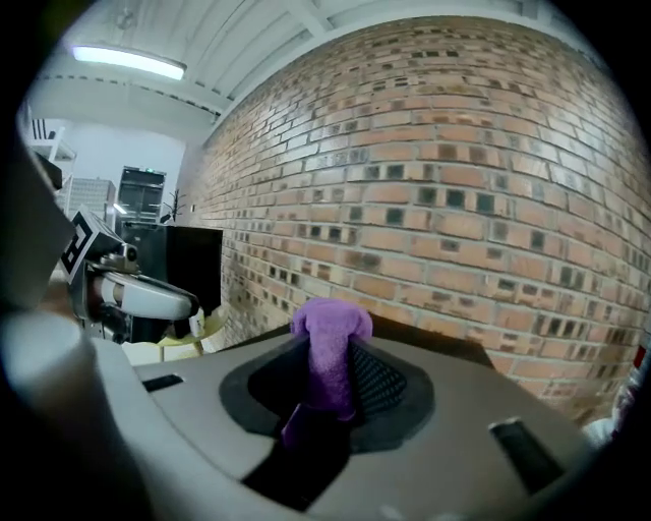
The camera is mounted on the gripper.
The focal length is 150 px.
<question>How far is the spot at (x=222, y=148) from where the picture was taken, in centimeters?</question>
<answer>108.4 cm</answer>
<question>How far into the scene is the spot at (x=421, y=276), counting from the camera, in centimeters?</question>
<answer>32.8 cm</answer>
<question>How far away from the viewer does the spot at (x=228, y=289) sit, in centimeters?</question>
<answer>91.0 cm</answer>
